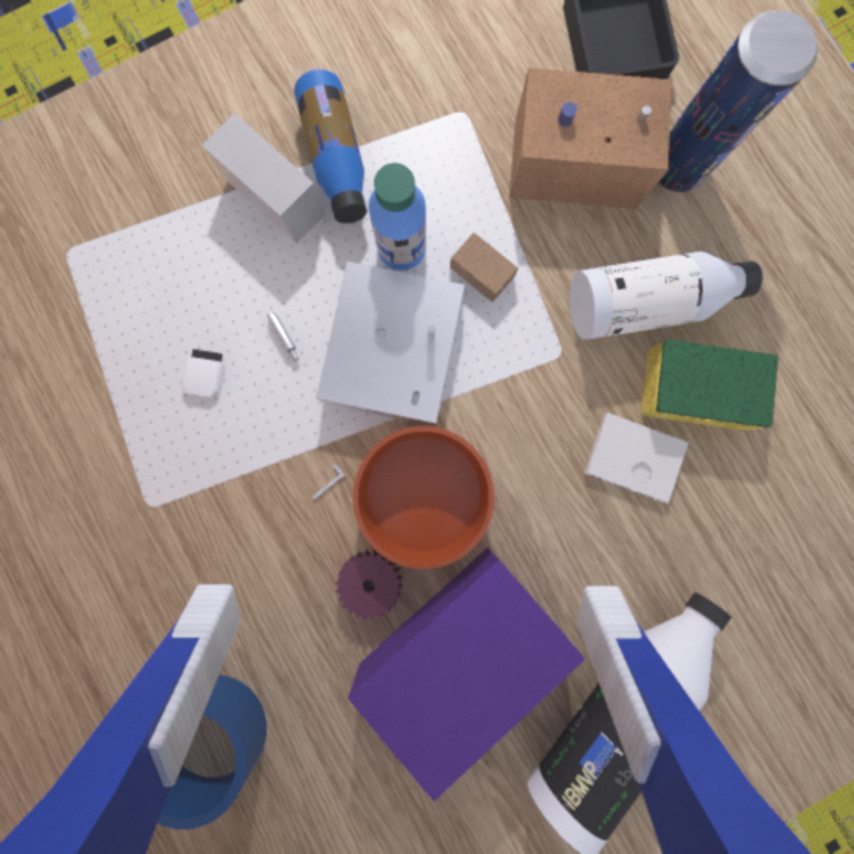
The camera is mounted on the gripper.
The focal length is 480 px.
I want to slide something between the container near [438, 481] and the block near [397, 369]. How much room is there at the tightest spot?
0.2 inches

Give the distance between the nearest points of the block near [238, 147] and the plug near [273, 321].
2.7 inches

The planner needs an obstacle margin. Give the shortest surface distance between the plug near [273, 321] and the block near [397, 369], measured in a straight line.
1.1 inches

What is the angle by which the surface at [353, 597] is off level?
0 deg

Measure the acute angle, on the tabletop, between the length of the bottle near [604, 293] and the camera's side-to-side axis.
9 deg

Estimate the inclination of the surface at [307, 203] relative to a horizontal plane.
90 deg

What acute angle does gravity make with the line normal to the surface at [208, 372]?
0 deg

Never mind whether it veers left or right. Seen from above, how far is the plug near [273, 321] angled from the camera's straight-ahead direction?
32 deg

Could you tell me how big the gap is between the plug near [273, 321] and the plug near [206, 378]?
2.0 inches

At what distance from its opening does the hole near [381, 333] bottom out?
0.2 inches

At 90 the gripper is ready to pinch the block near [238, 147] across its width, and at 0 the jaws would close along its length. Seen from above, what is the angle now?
42 deg

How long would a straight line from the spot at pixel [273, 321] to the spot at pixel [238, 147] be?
5.6 inches

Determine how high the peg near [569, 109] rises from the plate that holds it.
0.5 inches

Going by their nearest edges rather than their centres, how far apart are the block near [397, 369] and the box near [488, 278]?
0.5 inches

